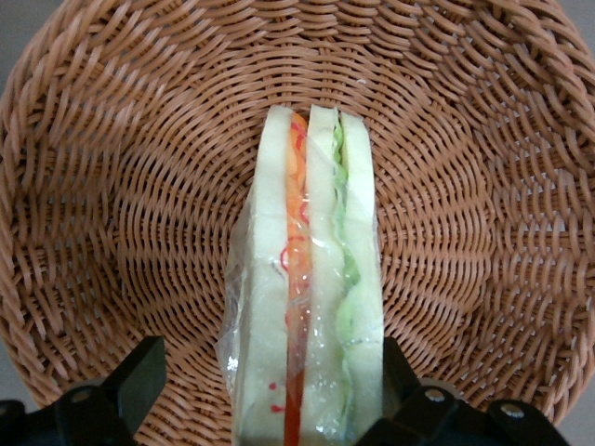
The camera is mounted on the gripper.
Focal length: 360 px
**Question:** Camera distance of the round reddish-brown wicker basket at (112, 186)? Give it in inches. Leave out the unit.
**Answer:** 7.8

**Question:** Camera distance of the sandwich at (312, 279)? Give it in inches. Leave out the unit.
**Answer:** 4.9

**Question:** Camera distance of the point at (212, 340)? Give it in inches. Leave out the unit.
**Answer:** 8.4

